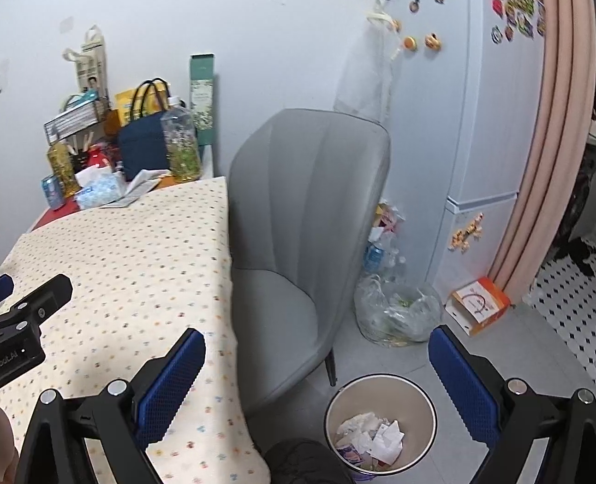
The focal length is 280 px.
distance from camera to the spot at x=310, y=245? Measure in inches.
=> It's roughly 27.6 inches from the lens.
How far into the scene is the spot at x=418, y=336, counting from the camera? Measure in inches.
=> Depth: 38.4 inches.
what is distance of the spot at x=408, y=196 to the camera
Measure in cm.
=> I'd estimate 110.8 centimetres.
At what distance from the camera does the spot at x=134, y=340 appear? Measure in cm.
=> Estimated at 31.0 centimetres.
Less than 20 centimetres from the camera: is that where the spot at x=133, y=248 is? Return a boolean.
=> false
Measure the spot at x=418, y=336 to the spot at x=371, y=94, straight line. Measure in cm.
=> It's about 101.2 centimetres.
